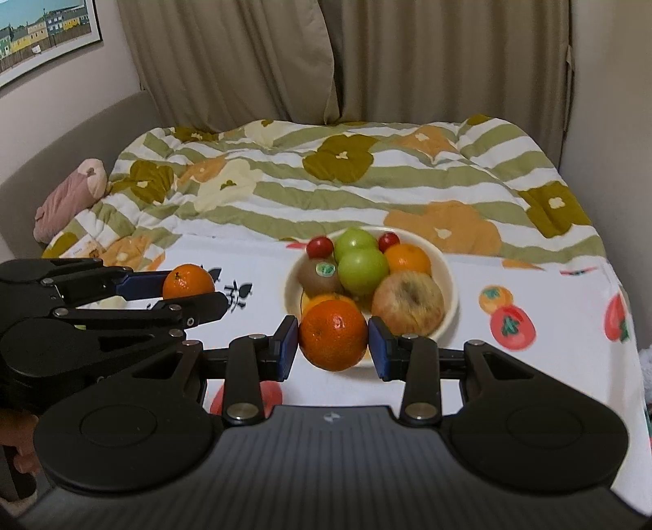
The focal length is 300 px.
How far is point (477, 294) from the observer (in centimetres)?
33.9

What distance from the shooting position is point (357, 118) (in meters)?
1.262

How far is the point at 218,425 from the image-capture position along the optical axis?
0.173ft

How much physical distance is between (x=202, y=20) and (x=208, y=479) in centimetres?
163.1

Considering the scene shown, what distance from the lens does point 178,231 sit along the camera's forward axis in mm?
886

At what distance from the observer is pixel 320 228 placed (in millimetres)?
778

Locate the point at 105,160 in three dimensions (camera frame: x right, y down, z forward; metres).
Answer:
(-1.034, -0.418, 1.077)

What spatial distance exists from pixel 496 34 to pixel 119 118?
1.772m

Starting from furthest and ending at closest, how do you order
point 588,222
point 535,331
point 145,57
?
point 145,57 → point 588,222 → point 535,331

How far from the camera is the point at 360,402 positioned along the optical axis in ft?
0.878

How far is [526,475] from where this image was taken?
0.032 metres

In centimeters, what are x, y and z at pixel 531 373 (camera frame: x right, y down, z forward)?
(5.6, 3.4, 6.5)

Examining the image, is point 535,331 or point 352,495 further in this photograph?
point 535,331

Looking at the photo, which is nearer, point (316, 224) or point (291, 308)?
point (291, 308)

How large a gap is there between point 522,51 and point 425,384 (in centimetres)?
140.6

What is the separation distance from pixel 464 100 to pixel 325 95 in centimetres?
60.5

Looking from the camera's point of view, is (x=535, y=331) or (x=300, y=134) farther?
(x=300, y=134)

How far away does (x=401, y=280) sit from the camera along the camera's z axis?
28.3cm

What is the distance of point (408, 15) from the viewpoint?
923 mm

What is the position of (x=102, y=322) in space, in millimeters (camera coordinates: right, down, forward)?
(-102, 32, 106)

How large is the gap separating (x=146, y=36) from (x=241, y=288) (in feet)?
5.456

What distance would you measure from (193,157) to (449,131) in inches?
43.33

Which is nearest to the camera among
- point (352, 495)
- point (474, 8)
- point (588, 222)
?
point (352, 495)
